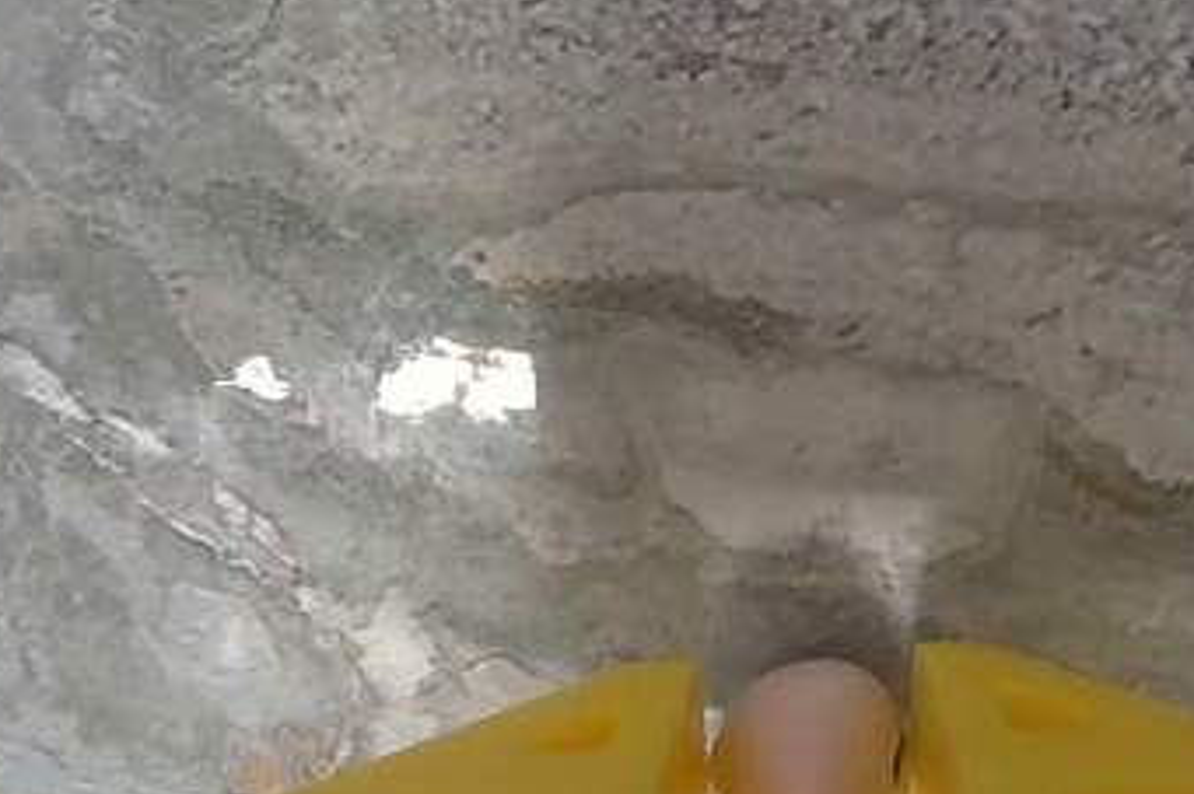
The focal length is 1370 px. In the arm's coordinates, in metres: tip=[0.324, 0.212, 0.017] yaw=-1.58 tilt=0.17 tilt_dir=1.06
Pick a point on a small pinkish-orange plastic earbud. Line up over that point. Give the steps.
Small pinkish-orange plastic earbud: at (807, 757)
Going straight down, the gripper lands at: (807, 714)
Offset right in the image ≈ 0.001 m
Offset up in the image ≈ 0.000 m
Image right, in the arm's axes = (cos(yaw), sin(yaw)) = (cos(-1.58), sin(-1.58)) = (-0.009, -1.000)
Image up, in the arm's axes = (-sin(yaw), cos(yaw)) = (1.000, -0.009)
Move = offset right × image right + offset up × image up = 0.001 × (-0.009, -1.000) + 0.000 × (1.000, -0.009) = (0.000, -0.001) m
New position = tip + move = (0.324, 0.212) + (0.000, -0.001) = (0.324, 0.211) m
Distance to move = √(0.000² + (-0.001)²) = 0.001 m
Lined up before the move (within 0.02 m)? 0.001 < 0.02, so yes
